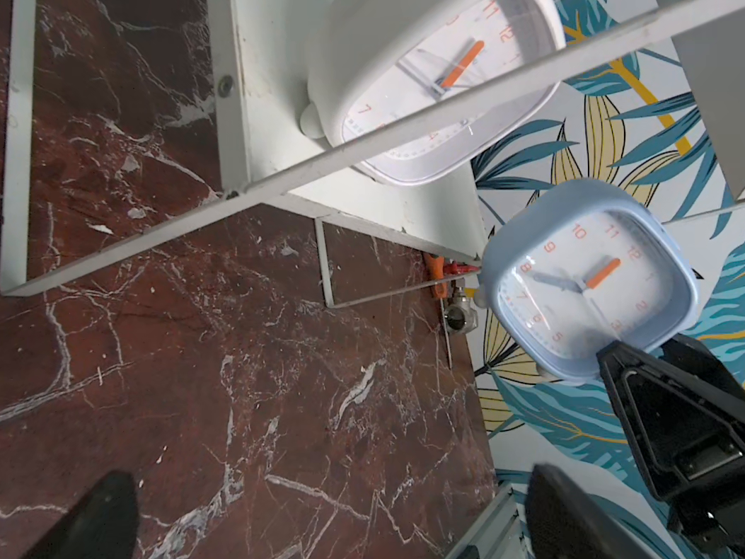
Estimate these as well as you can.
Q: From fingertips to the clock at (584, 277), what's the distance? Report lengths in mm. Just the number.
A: 209
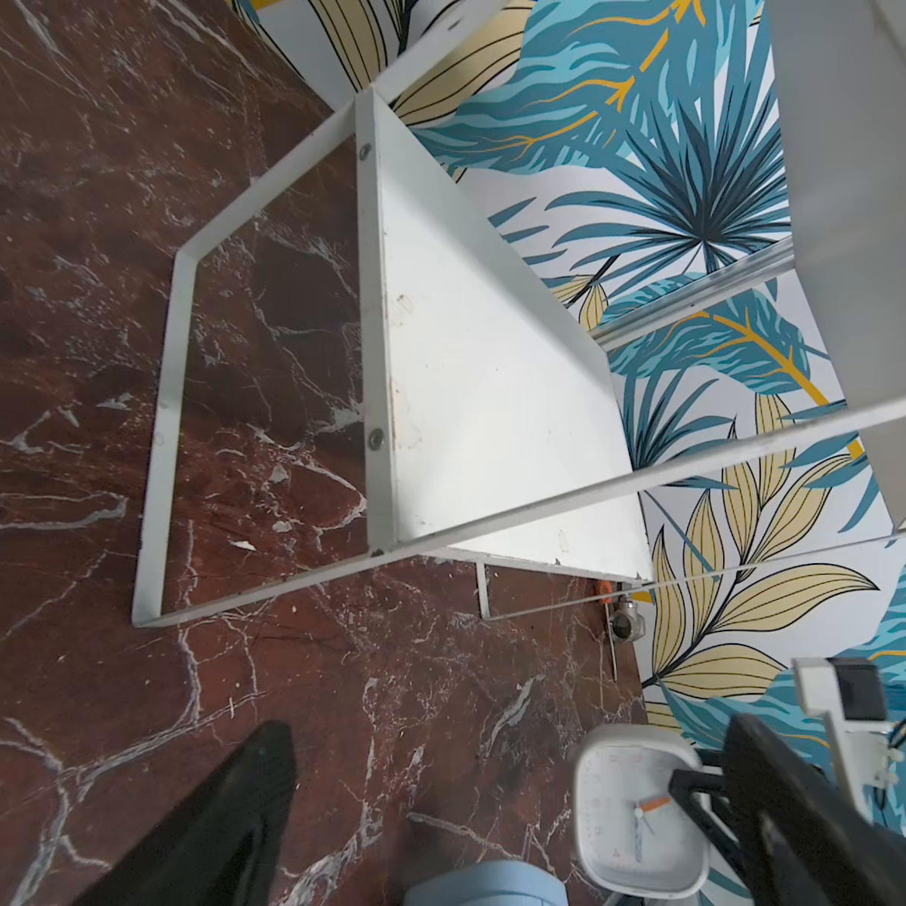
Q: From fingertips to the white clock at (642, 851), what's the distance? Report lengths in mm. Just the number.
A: 362
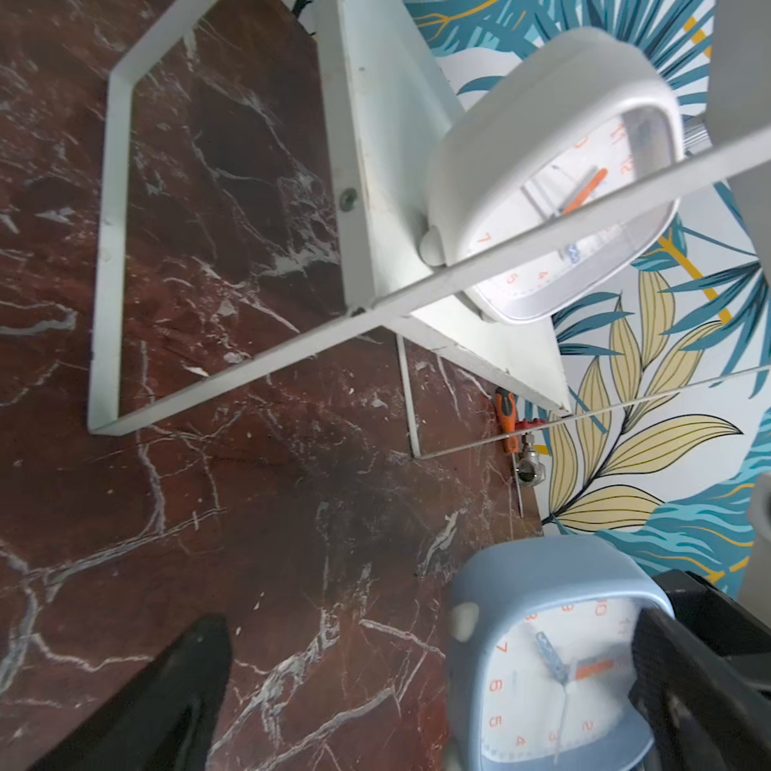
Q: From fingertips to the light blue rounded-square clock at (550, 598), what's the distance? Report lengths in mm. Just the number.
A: 86
